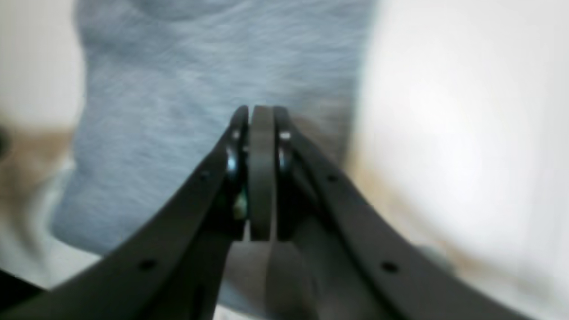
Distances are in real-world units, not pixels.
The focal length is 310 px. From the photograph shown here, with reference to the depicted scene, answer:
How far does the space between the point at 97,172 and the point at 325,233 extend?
0.239m

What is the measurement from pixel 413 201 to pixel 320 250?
0.309ft

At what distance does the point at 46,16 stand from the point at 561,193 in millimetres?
413

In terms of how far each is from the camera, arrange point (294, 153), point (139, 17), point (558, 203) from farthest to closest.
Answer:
point (139, 17) → point (558, 203) → point (294, 153)

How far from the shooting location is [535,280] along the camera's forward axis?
0.448ft

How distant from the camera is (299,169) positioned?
90 mm

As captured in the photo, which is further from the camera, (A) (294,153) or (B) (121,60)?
(B) (121,60)

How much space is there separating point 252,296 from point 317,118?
11.5cm

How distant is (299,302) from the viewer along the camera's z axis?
17.8cm

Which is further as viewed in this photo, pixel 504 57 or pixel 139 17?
pixel 139 17

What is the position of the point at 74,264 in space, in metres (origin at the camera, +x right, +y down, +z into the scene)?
(-0.181, 0.090, 0.255)

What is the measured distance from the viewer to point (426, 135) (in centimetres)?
15.4

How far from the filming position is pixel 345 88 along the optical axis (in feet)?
0.553

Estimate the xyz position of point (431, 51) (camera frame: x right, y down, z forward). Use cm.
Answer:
(7.1, -5.3, 15.3)

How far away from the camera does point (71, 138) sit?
0.263 m

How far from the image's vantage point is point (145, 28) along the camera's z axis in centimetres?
23.1

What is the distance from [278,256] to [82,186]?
0.614 ft

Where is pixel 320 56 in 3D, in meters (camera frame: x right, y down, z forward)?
(0.020, -0.059, 0.174)

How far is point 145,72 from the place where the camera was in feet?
0.752

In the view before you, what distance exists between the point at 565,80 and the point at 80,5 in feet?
1.132

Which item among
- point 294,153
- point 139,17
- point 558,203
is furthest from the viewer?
point 139,17

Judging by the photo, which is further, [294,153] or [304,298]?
[304,298]

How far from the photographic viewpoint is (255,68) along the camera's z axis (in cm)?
19.0
